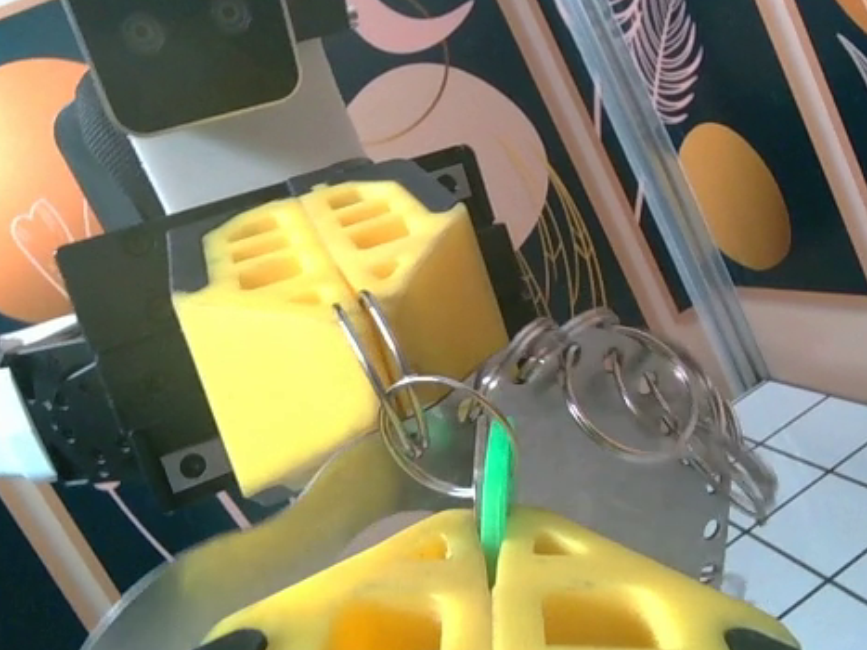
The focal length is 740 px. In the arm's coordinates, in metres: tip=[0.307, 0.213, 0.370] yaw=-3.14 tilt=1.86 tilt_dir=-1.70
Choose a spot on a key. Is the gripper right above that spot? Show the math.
Key: pixel (494, 478)
Going straight down, the gripper lands: below the image
Offset right in the image ≈ 0.005 m
Offset up in the image ≈ -0.005 m (as if seen from straight overhead; perspective puts the point's pixel above the landing spot)
Image right, in the arm's axes = (cos(yaw), sin(yaw)) = (cos(-3.14), sin(-3.14)) = (-1.000, -0.002)
Image up, in the arm's axes = (-sin(yaw), cos(yaw)) = (0.002, -1.000)
Move = offset right × image right + offset up × image up = 0.005 × (-1.000, -0.002) + (-0.005) × (0.002, -1.000) = (-0.005, 0.005) m
New position = tip + move = (0.307, 0.213) + (-0.005, 0.005) = (0.302, 0.218) m
Distance to move = √((-0.005)² + 0.005²) = 0.007 m
Lined up (within 0.02 m)? 0.007 < 0.02, so yes
